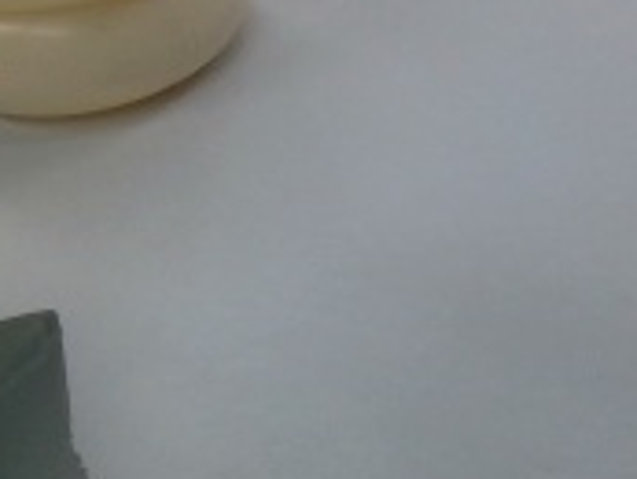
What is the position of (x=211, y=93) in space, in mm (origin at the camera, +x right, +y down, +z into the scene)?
(-30, -41, 234)

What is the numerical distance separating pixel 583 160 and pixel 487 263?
4.5 centimetres

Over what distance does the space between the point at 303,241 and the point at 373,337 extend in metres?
0.033

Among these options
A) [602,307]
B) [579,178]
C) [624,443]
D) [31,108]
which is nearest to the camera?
[624,443]

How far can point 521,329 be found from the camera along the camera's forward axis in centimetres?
16.3

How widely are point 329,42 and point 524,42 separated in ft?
0.194

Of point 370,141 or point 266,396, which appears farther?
point 370,141

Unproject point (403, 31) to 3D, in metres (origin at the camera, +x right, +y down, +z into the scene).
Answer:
(0.027, -0.064, 0.252)

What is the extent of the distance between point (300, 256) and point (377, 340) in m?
0.031

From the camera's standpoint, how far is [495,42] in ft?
0.797

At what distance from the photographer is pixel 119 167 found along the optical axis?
0.699ft

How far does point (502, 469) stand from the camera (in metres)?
0.140

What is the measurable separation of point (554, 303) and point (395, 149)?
0.064 metres

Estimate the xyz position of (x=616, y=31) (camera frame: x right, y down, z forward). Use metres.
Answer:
(0.090, -0.063, 0.242)

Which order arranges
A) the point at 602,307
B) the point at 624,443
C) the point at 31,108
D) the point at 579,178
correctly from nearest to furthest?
1. the point at 624,443
2. the point at 602,307
3. the point at 579,178
4. the point at 31,108

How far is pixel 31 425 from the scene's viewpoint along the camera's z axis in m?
0.081

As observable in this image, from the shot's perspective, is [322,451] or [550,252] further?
[550,252]

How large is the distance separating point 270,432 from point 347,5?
16.2 centimetres

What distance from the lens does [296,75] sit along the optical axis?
23.8cm

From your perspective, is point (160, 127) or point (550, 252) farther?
point (160, 127)

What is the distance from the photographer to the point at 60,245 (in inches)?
7.60

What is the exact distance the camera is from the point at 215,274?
182mm

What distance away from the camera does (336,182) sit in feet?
0.662
